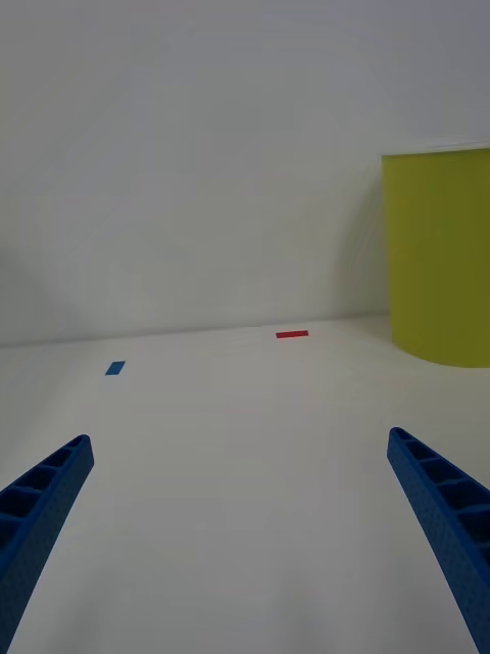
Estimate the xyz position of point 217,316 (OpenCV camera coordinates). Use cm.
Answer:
(-3.9, -2.0, 60.8)

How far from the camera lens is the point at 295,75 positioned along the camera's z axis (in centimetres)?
48.1

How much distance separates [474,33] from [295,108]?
0.714 feet

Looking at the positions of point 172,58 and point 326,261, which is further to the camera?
point 326,261

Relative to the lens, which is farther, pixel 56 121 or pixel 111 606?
pixel 56 121

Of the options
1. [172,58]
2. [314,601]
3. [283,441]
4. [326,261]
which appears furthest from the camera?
[326,261]

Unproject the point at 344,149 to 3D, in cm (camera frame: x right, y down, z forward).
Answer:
(13.0, -23.1, 51.4)

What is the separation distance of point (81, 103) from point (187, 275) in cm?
25.2

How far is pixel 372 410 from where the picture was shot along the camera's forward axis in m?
0.385

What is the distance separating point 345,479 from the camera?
304 millimetres

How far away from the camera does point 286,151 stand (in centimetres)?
51.6

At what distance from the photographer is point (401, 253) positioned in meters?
0.443

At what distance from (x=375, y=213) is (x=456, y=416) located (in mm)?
299

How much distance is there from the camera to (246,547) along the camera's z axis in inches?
10.05

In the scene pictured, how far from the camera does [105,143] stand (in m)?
0.515

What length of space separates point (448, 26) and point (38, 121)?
20.00 inches

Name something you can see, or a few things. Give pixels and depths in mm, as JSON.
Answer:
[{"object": "light green bin", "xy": [439, 254], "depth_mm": 404}]

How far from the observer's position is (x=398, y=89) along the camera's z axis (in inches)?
19.13
